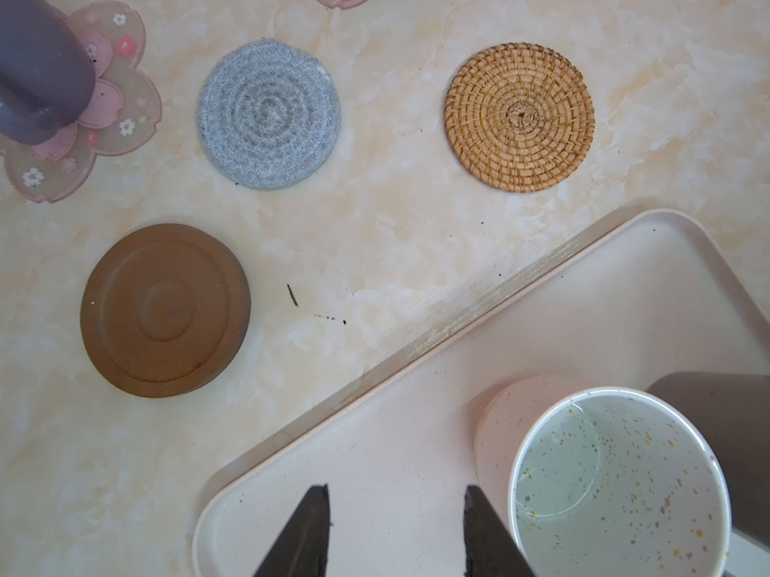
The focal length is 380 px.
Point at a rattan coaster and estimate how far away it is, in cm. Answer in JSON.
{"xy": [519, 106], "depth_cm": 27.7}
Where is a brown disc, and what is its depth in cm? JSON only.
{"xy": [166, 305], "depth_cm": 25.9}
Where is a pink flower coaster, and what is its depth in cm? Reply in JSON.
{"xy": [48, 170], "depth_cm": 28.0}
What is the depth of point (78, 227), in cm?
27.5
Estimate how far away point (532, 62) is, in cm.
28.1
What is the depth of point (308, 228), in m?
0.272
